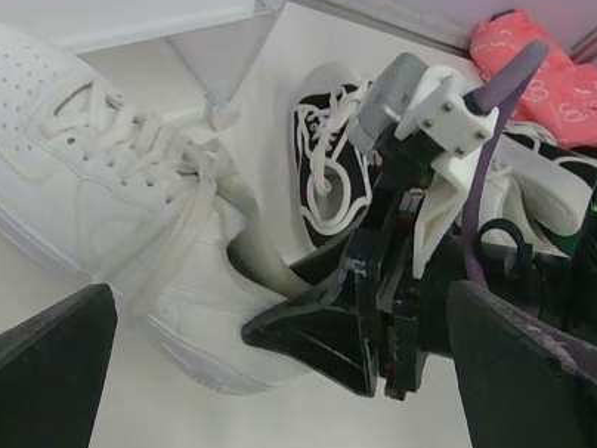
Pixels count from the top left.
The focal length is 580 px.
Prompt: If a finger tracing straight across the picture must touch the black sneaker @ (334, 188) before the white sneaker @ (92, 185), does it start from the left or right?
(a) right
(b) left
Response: (a) right

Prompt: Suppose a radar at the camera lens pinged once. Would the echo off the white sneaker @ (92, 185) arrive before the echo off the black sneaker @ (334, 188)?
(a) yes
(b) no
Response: (a) yes

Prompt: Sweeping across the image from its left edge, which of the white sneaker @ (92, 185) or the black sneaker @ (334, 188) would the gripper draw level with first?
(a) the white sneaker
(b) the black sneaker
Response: (a) the white sneaker

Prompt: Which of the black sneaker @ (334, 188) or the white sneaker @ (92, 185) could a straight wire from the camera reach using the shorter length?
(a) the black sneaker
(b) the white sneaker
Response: (b) the white sneaker

